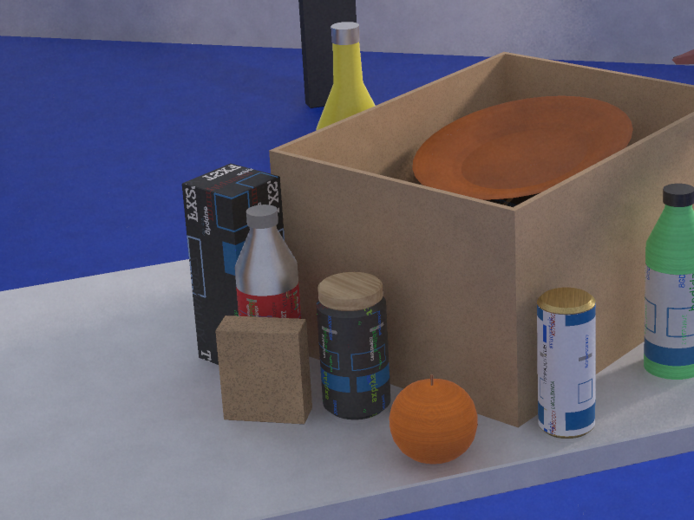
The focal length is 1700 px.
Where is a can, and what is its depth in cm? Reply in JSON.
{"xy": [566, 362], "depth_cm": 154.6}
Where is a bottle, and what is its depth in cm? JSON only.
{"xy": [671, 288], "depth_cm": 164.1}
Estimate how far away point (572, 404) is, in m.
1.563
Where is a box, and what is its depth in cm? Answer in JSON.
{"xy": [264, 369], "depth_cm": 161.9}
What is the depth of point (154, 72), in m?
5.141
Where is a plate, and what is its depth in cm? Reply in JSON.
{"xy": [521, 146], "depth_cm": 182.5}
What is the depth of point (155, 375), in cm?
174.7
